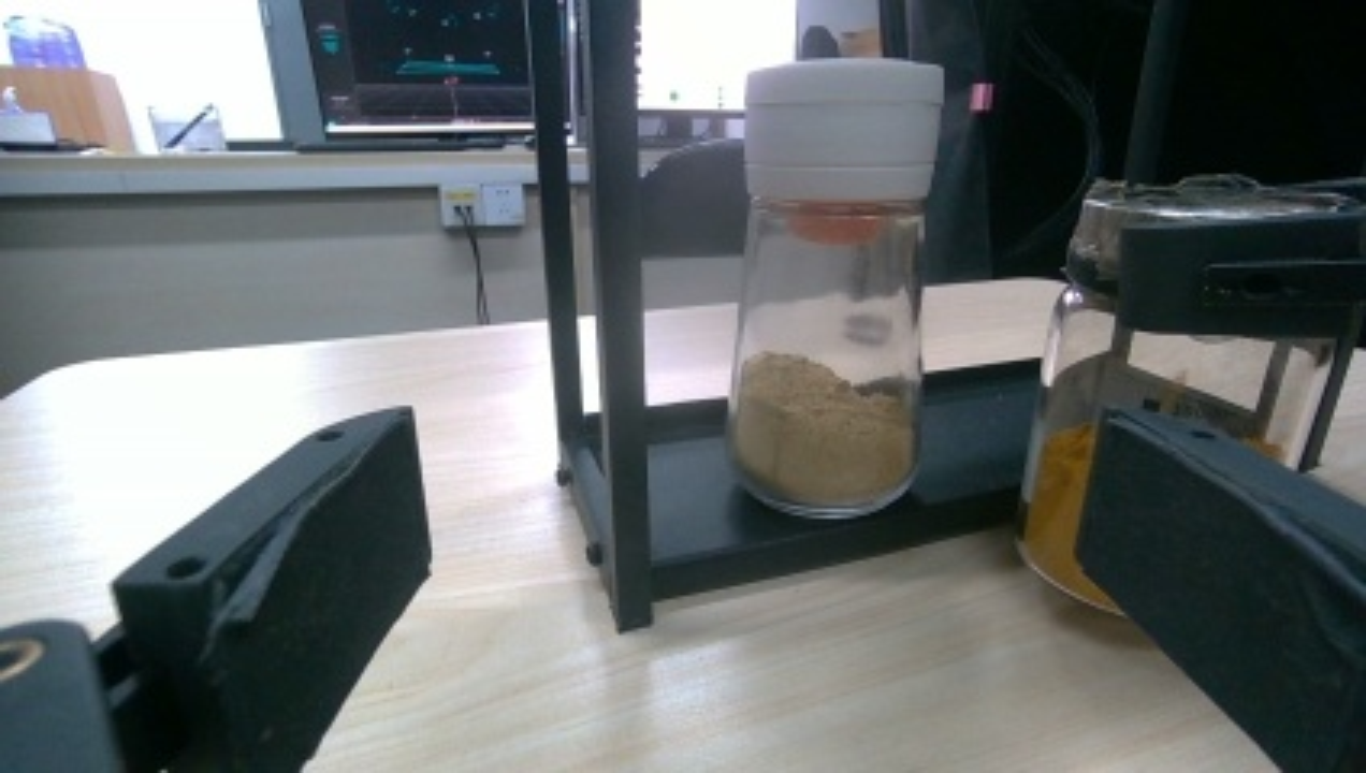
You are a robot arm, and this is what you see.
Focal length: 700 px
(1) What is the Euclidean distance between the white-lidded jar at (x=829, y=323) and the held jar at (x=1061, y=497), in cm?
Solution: Best guess: 8.1 cm.
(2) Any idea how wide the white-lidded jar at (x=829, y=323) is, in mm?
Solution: Around 54 mm, I'd say.
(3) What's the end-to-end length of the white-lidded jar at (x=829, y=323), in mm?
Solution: 135 mm, roughly.
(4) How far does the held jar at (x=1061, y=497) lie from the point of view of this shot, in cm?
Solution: It's about 19.5 cm away.
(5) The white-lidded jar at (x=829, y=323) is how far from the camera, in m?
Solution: It's about 0.208 m away.
